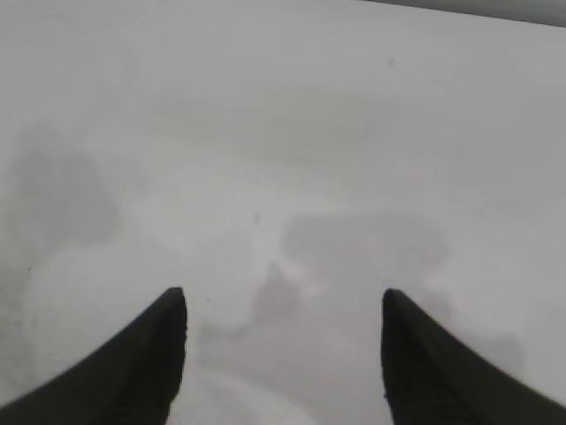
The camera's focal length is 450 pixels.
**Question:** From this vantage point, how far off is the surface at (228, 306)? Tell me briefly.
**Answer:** Close to 284 mm.

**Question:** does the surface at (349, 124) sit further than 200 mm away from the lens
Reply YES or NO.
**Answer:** YES

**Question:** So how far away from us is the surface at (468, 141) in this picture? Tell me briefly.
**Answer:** I'd estimate 281 mm.

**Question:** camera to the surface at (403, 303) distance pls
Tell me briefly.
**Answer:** Roughly 111 mm from the viewpoint.

